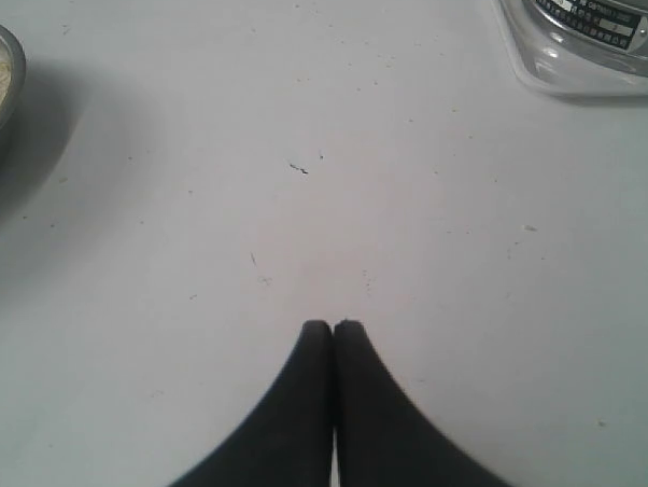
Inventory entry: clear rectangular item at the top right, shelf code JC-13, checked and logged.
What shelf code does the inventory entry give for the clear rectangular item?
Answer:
The shelf code is JC-13.
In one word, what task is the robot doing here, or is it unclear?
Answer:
Unclear
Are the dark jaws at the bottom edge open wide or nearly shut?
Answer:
Nearly shut
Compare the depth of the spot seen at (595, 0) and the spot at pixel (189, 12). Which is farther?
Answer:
That's the spot at pixel (189, 12).
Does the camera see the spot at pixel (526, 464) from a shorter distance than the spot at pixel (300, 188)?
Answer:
yep
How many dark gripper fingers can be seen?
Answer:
Two
